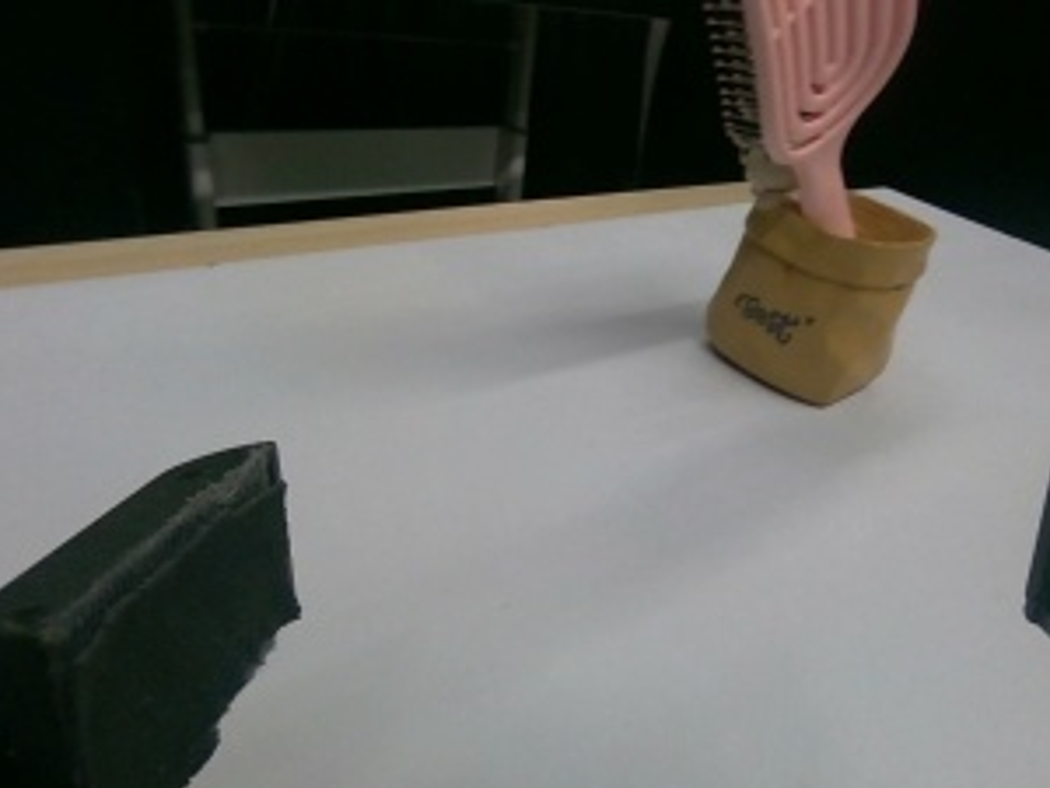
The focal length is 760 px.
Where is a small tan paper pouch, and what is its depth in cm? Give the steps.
Position in the image: (810, 299)
Endpoints: (735, 254), (895, 325)
Apparent size = sqrt((895 - 735)^2 + (325 - 254)^2) = 175 px
True size: about 7.5 cm
Distance = focal length * true size / apparent size = 760 * 7.5 / 175 = 32.6 cm
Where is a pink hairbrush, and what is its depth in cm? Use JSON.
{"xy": [810, 54], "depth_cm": 25.2}
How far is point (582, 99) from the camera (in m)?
2.122
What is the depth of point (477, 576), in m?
0.225
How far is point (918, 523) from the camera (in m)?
0.281
